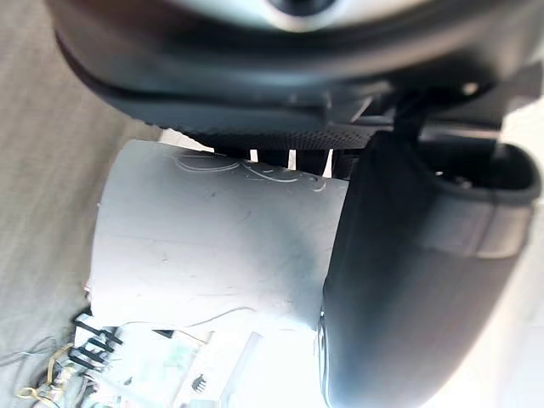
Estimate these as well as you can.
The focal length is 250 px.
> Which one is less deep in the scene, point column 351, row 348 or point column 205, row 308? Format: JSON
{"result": "point column 351, row 348"}
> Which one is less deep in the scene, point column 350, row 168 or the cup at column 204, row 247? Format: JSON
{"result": "cup at column 204, row 247"}
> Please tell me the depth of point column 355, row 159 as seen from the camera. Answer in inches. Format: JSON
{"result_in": 4.1}
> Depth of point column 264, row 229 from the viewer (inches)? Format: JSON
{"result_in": 3.3}
